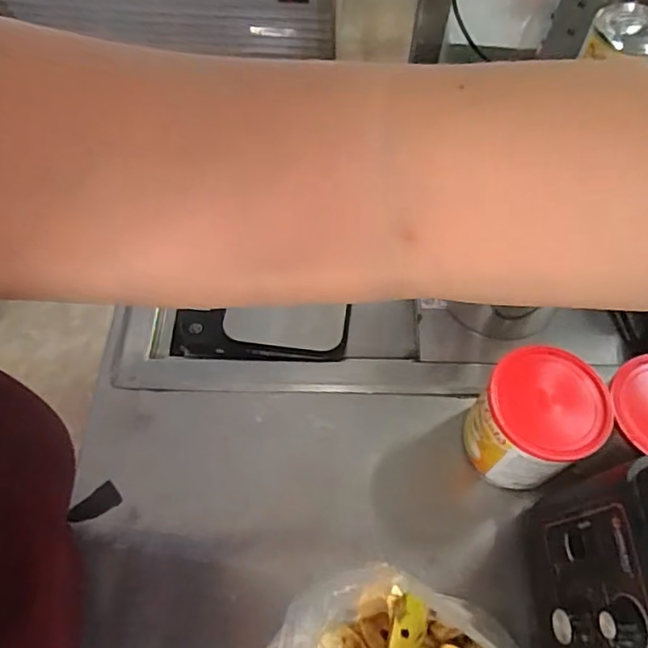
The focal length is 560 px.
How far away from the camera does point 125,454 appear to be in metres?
0.567

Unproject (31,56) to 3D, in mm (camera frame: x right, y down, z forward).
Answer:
(-88, -80, 169)

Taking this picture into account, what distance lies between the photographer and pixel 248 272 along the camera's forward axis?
6.93 inches

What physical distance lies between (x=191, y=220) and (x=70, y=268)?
41 millimetres

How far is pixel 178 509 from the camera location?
1.800 ft

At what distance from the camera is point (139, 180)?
6.38 inches

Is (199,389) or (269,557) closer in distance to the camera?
(269,557)

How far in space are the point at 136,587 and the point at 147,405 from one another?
175 mm

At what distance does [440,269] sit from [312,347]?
44.4 cm

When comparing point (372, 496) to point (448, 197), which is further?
point (372, 496)

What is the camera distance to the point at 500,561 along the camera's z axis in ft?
1.744

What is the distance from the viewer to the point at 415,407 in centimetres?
59.3

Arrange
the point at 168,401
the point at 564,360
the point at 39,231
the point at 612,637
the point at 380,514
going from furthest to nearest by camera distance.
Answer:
the point at 168,401 > the point at 380,514 > the point at 564,360 > the point at 612,637 > the point at 39,231

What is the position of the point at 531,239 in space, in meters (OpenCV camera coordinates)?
(0.060, -0.024, 0.162)

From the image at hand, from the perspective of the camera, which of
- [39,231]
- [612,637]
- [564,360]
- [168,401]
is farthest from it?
[168,401]

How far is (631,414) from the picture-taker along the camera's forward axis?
0.473 meters

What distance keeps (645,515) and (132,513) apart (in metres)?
0.441

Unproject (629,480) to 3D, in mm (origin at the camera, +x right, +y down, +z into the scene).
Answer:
(213, 109, 393)

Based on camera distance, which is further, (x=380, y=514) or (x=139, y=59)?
(x=380, y=514)

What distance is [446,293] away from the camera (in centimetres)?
19.5

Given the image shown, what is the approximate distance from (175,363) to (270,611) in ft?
0.885

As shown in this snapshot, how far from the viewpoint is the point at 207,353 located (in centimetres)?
63.7

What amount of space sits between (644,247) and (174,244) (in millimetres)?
132
